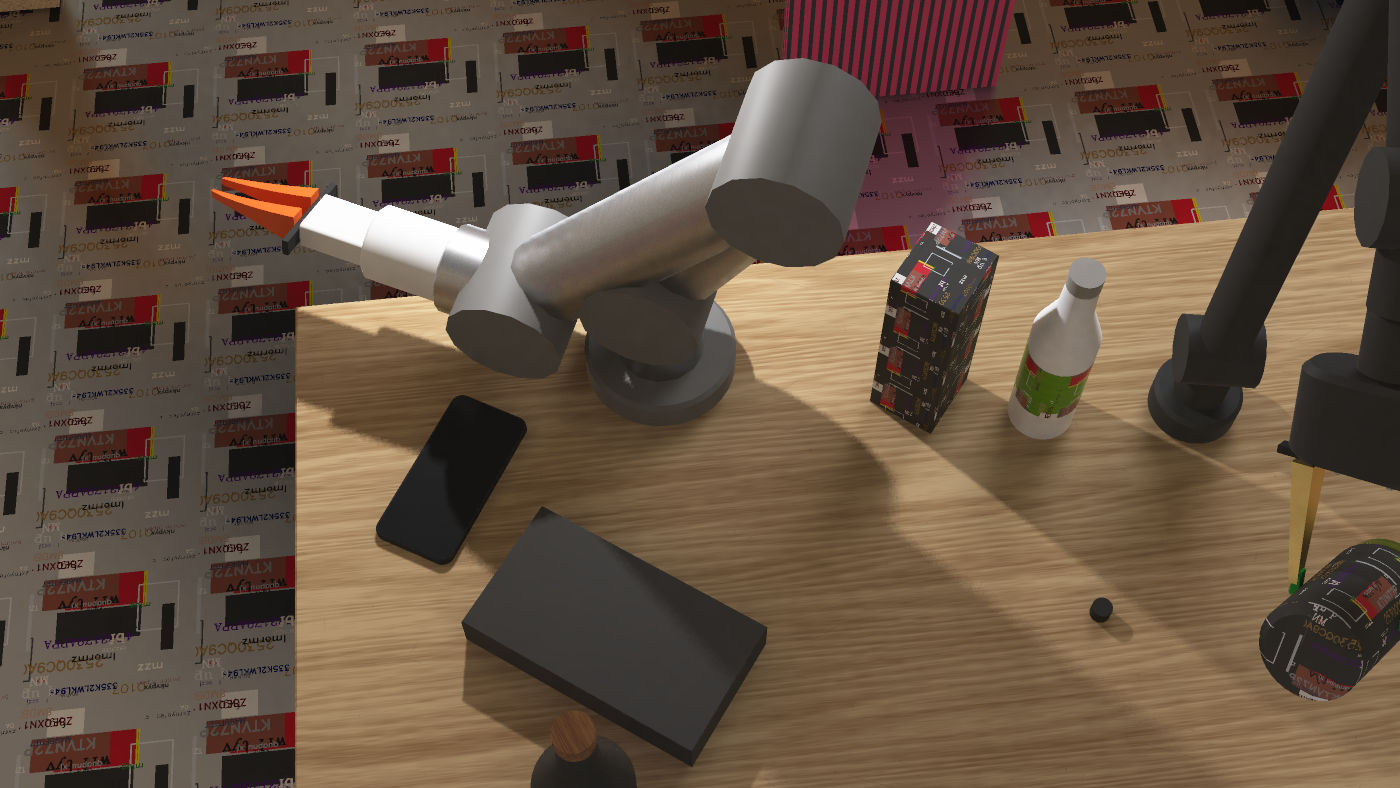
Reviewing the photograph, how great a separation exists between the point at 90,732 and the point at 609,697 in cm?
128.0

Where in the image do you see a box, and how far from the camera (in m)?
(616, 634), 1.472 m

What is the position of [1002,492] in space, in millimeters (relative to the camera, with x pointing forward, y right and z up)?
(1582, 273, -89)

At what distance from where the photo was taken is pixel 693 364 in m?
1.598

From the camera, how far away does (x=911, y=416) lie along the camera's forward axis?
1606 mm

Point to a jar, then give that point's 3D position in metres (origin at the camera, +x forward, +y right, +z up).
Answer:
(1336,623), at (1.088, 0.395, -0.142)

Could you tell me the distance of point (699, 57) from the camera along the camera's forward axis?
303.8 cm

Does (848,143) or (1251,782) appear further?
(1251,782)

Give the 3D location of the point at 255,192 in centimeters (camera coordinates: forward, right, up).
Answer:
(161.2, -40.9, 18.5)

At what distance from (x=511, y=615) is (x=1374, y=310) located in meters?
0.743

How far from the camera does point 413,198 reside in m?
2.891

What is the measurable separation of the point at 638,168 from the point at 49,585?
1.130 metres

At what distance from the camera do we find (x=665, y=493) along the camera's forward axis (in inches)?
62.28

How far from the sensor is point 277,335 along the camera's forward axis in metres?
2.760

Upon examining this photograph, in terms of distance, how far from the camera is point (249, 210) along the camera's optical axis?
5.220 ft

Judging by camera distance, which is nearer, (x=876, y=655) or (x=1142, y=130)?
(x=876, y=655)

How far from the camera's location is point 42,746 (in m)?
2.431

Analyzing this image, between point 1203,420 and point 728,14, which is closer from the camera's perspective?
point 1203,420

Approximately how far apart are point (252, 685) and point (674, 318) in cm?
127.6
